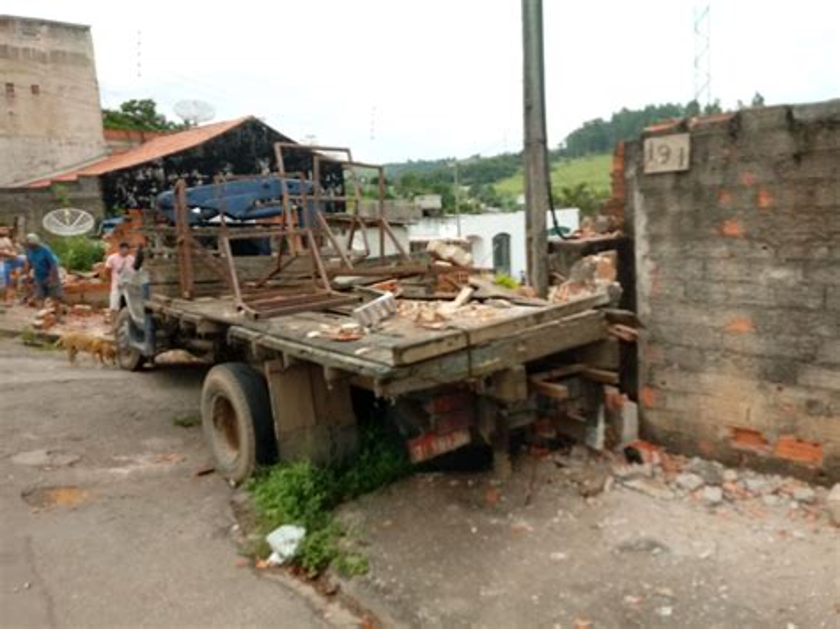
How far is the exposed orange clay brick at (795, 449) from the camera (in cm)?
391.3
